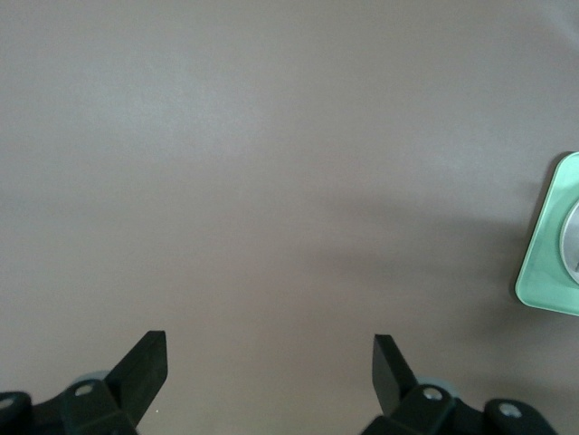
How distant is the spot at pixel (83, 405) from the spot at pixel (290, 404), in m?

0.61

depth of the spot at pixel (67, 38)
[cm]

52

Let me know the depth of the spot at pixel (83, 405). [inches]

4

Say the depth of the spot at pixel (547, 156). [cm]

56

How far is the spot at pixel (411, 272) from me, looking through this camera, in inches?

23

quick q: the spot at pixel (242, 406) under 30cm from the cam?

No.

